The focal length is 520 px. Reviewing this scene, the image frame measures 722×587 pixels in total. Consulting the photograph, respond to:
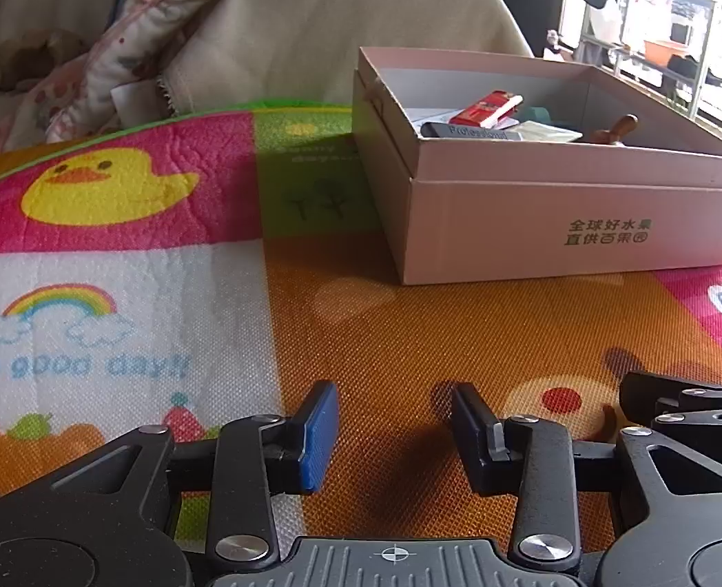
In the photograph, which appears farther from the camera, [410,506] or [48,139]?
[48,139]

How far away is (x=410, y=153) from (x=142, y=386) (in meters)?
0.137

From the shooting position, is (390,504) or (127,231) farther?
(127,231)

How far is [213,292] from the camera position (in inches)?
8.66

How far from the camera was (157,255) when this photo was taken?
24.1 cm

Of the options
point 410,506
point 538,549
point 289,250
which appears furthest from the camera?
point 289,250

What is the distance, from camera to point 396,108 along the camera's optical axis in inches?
8.79

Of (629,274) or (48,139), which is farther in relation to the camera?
(48,139)

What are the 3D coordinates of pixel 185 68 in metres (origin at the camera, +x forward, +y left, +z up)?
(0.388, 0.150, 0.187)

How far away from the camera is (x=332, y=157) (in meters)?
0.341

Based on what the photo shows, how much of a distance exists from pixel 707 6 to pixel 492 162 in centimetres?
206.5

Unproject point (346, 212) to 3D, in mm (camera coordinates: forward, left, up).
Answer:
(280, 8, 44)

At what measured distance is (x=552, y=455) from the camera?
8.4 centimetres

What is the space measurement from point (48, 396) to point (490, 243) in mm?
190

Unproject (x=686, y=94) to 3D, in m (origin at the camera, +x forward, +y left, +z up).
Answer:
(1.855, -1.455, 0.887)

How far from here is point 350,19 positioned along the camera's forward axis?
417mm

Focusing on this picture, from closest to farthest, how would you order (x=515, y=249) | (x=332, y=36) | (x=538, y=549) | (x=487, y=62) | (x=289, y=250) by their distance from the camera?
1. (x=538, y=549)
2. (x=515, y=249)
3. (x=289, y=250)
4. (x=487, y=62)
5. (x=332, y=36)

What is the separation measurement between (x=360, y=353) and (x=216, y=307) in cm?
6.5

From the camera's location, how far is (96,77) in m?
0.432

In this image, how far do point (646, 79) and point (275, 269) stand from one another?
9.206 feet

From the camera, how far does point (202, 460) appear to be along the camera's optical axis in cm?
9.3

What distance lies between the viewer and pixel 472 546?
2.43 inches

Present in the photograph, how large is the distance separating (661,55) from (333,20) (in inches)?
85.10
